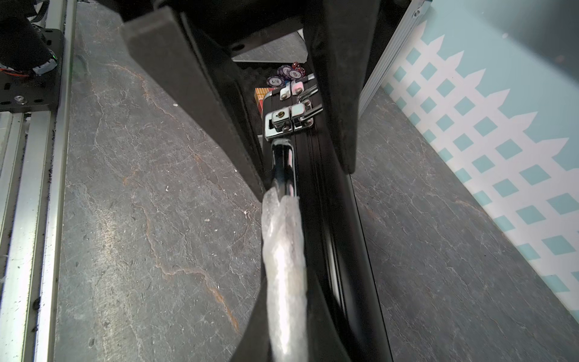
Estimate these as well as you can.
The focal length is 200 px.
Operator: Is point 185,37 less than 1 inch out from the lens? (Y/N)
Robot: N.
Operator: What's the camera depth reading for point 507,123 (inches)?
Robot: Approximately 16.5 inches.
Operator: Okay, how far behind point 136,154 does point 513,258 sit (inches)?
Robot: Approximately 3.2 inches.
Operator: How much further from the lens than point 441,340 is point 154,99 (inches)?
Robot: Approximately 3.5 inches.
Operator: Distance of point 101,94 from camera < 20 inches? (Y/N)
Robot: Y.
